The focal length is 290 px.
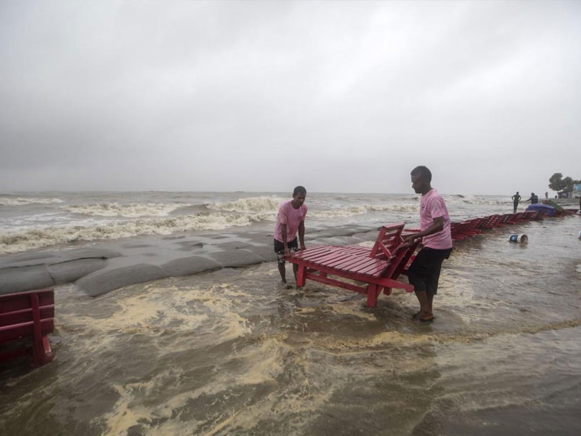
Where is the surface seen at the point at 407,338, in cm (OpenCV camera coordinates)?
(139, 143, 345)

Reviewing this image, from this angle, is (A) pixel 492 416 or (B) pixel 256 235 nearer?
(A) pixel 492 416

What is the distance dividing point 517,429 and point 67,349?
4.25 m

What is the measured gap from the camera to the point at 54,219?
51.3ft

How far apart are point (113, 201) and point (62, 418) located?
119 feet

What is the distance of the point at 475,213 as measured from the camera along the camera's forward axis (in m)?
26.8

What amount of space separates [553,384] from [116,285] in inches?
243

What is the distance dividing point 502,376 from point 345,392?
1.54m

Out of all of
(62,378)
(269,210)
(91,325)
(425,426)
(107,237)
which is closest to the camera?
(425,426)

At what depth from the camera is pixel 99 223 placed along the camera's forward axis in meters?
14.4

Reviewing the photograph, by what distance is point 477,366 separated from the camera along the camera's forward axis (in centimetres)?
288

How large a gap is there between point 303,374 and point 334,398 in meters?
0.41

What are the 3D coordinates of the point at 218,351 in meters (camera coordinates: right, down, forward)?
(-0.79, 1.46, 3.15)

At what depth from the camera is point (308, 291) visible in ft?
17.1

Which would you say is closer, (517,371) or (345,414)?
(345,414)

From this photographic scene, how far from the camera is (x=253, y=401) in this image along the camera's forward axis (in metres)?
2.36

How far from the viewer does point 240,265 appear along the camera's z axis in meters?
6.92

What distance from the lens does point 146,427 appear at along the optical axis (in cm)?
212

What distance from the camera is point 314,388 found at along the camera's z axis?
2.52 metres

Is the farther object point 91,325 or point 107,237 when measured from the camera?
point 107,237

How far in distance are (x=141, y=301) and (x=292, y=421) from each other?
349cm

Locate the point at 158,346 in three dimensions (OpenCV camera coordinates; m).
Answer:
(-1.51, 1.46, 3.26)

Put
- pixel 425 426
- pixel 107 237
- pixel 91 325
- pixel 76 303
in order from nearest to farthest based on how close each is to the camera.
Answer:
pixel 425 426 → pixel 91 325 → pixel 76 303 → pixel 107 237
